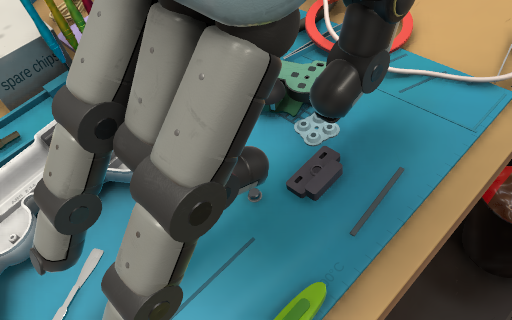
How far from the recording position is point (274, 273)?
23.8cm

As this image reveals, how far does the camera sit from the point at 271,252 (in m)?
0.25

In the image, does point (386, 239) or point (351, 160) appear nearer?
point (386, 239)

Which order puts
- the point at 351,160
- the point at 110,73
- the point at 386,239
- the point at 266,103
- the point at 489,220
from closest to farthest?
the point at 110,73, the point at 386,239, the point at 351,160, the point at 266,103, the point at 489,220

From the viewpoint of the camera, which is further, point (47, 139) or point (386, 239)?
point (47, 139)

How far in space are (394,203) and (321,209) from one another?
4.2 centimetres

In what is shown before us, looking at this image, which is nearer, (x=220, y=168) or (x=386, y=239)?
(x=220, y=168)

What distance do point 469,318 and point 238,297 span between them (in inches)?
33.65

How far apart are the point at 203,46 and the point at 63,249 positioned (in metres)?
0.12

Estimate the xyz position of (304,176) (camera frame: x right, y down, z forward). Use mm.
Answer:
(30, 10, 270)

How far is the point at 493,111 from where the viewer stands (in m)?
0.28

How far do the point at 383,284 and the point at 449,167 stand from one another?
0.282 ft

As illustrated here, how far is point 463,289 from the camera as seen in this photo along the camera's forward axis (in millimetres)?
946

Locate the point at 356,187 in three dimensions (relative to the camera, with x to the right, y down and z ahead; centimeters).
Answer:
(6.1, 1.7, 26.4)

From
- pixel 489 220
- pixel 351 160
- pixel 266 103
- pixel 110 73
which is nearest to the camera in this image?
pixel 110 73

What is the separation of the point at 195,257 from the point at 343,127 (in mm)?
131

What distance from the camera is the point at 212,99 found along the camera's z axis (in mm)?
123

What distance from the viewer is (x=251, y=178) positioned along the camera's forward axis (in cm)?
20.9

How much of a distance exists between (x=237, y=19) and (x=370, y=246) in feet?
0.54

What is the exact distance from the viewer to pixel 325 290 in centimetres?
22.2

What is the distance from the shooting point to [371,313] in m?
0.22

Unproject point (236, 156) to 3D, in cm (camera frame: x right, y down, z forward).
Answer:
(-0.6, -0.1, 13.6)

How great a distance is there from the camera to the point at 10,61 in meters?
0.35
